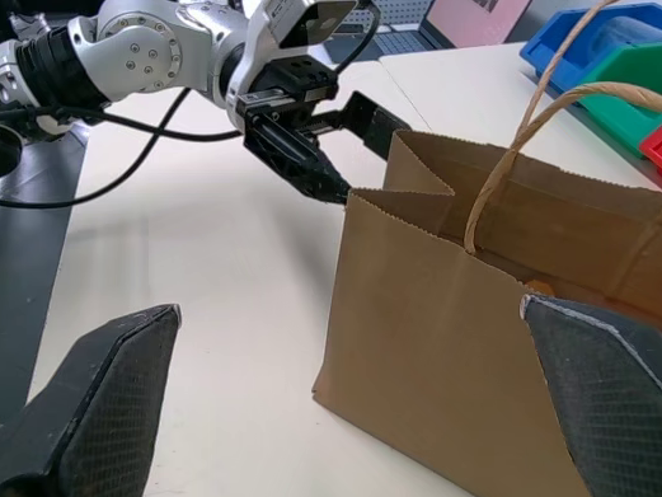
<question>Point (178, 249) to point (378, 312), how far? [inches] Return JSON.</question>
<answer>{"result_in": 9.2}</answer>
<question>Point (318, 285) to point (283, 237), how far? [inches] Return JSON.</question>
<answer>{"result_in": 2.5}</answer>
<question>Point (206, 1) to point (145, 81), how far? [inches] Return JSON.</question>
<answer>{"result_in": 2.9}</answer>
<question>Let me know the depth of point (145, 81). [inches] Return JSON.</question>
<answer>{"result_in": 13.4}</answer>
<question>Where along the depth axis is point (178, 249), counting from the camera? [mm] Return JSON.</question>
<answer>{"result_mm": 414}</answer>
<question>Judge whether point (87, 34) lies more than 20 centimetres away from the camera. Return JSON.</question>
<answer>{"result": true}</answer>
